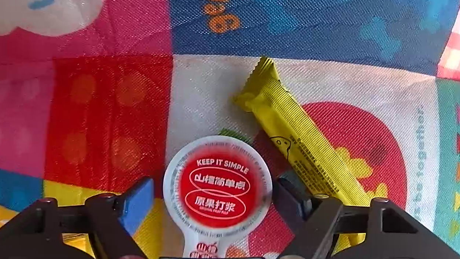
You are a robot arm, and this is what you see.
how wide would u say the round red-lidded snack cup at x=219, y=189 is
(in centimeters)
5.3
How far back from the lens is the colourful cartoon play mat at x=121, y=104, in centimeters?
18.0
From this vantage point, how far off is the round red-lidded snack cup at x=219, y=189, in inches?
5.1
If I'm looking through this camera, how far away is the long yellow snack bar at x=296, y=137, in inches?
5.7
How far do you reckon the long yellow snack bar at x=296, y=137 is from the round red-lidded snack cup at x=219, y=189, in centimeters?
5.1
